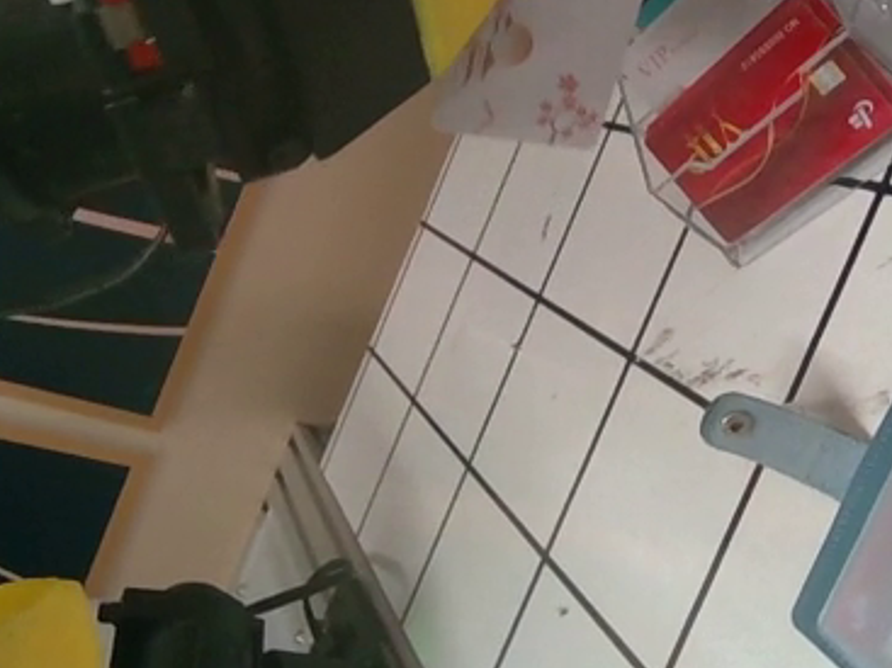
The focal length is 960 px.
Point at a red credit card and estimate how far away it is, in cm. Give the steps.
Location: (771, 125)
Edges: (688, 194), (860, 47)
Apparent size = sqrt((860 - 688)^2 + (194 - 47)^2) = 226 px
Real size: about 8.3 cm
Depth = focal length * real size / apparent size = 960 * 8.3 / 226 = 35.3 cm
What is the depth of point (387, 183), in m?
0.753
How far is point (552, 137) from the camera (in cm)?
27.2
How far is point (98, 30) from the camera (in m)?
0.194
